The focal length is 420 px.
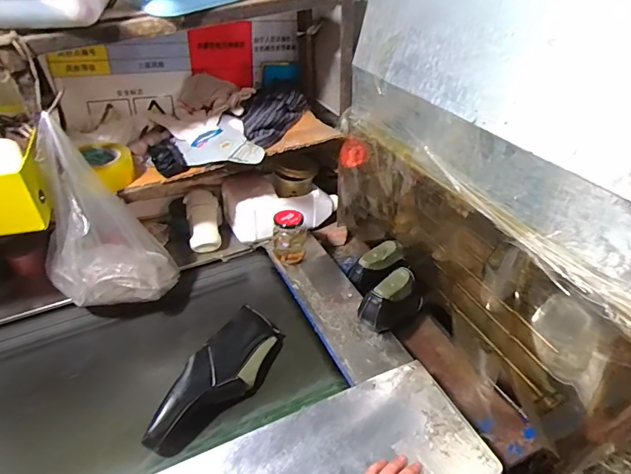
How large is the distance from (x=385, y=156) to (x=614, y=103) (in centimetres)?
45.1

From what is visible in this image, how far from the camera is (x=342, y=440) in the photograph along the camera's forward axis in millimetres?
665

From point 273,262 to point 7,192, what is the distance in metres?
0.563

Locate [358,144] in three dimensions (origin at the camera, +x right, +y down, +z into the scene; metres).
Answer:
(0.099, -0.213, 0.969)

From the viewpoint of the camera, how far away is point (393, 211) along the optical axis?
951mm

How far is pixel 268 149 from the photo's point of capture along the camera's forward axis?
3.008 ft

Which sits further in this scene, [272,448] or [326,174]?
[326,174]

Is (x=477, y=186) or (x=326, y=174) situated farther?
(x=326, y=174)

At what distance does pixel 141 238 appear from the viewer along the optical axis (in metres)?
0.877

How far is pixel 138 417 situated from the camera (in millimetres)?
729

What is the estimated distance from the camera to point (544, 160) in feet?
1.785

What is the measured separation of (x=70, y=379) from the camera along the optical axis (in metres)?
0.806

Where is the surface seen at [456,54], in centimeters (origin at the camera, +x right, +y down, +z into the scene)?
(22.4, -28.9, 66.5)

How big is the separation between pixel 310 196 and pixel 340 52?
0.361 meters

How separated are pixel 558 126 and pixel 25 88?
2.480 ft

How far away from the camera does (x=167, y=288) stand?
0.890 meters

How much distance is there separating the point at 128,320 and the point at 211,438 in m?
0.349

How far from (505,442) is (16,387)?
889 millimetres

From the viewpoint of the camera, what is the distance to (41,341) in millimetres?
865

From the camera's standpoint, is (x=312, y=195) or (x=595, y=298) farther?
(x=312, y=195)

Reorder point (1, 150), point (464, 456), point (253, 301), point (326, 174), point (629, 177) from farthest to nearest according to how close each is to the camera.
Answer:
point (326, 174) → point (253, 301) → point (1, 150) → point (464, 456) → point (629, 177)

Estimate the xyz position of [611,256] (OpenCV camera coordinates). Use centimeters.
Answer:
(36.1, 2.4, 51.0)

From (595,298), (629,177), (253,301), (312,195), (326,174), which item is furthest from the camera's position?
(326,174)
